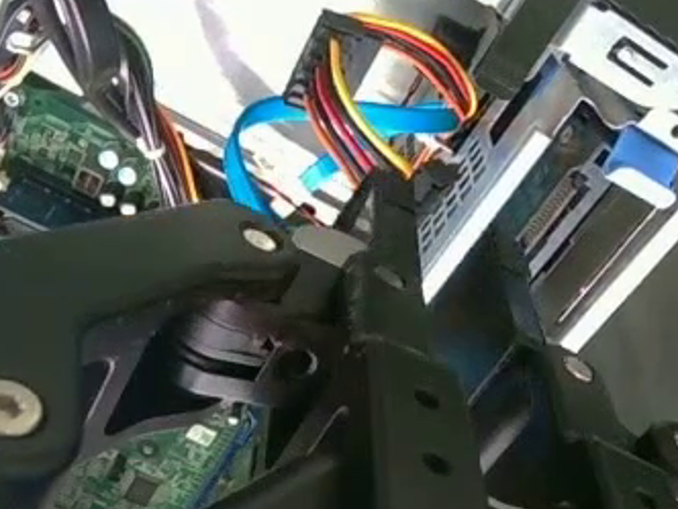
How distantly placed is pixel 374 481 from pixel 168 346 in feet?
0.130

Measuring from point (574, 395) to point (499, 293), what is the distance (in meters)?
0.027

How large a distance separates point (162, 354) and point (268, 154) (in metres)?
0.201

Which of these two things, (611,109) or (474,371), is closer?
(474,371)

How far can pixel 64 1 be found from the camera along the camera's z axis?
0.208 m

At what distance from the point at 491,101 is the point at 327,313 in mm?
150

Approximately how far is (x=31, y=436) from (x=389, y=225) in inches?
3.08

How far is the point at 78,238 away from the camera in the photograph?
94 millimetres

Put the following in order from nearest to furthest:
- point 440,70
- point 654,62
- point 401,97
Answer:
point 654,62, point 440,70, point 401,97

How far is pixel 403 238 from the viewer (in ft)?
0.434

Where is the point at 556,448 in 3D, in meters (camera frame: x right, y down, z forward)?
(0.028, 0.025, 0.102)

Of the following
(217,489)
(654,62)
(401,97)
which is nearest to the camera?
(654,62)

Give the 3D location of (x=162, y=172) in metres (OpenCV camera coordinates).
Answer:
(-0.061, -0.028, 0.285)

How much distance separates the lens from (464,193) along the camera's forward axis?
0.221 m

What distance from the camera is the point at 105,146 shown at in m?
0.343

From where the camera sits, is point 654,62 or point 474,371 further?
point 654,62

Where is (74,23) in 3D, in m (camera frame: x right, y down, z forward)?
(-0.067, -0.059, 0.212)

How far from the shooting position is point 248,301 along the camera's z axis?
0.105 metres

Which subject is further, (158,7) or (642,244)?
(158,7)

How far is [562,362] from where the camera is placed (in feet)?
0.397

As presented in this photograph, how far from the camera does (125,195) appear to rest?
35.0 centimetres

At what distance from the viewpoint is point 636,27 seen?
15.5 cm

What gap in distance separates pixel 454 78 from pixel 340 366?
6.00 inches
